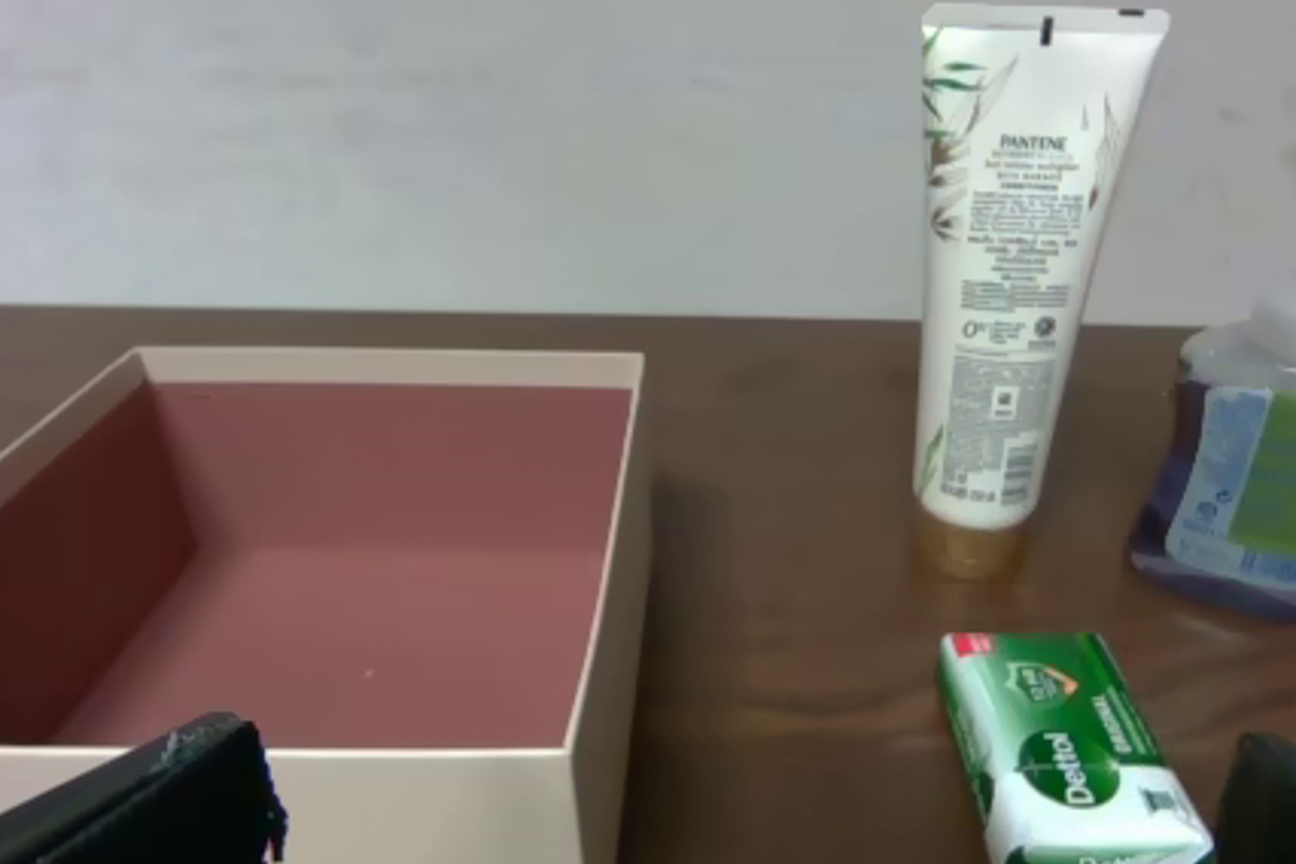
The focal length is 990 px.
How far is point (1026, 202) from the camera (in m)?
0.328
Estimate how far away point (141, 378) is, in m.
0.361
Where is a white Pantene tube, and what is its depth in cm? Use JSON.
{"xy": [1032, 71], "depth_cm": 31.5}
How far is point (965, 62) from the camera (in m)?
0.318
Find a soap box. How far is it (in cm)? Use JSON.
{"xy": [1093, 829], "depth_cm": 26.2}
